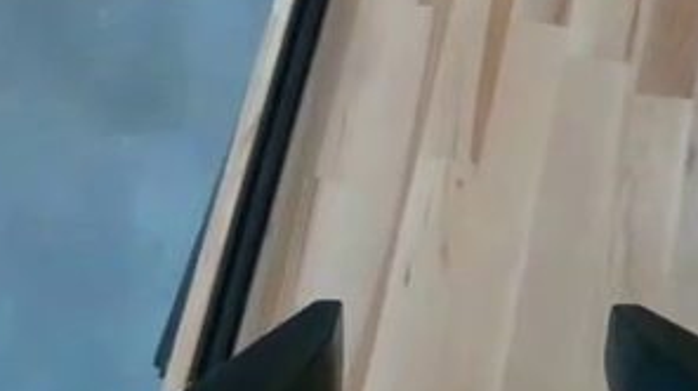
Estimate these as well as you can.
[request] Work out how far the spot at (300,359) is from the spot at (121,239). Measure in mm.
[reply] 1586 millimetres
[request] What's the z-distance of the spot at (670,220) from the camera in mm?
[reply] 479 millimetres
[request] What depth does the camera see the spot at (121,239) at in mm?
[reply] 1603 millimetres
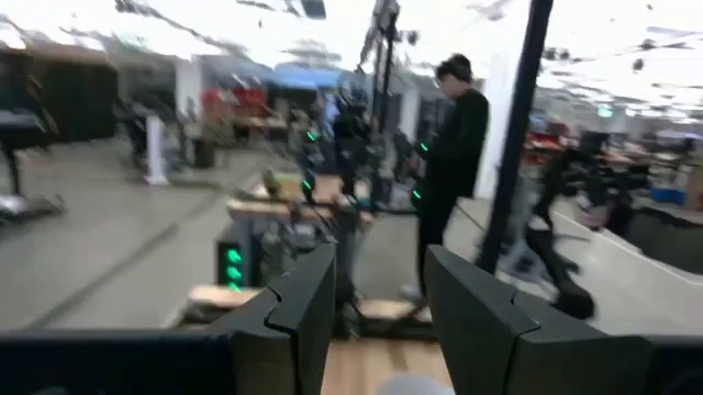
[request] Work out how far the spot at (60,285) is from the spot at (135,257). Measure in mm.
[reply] 582 millimetres
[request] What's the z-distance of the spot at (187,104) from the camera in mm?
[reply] 5522 millimetres
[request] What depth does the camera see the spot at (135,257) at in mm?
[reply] 3010 millimetres
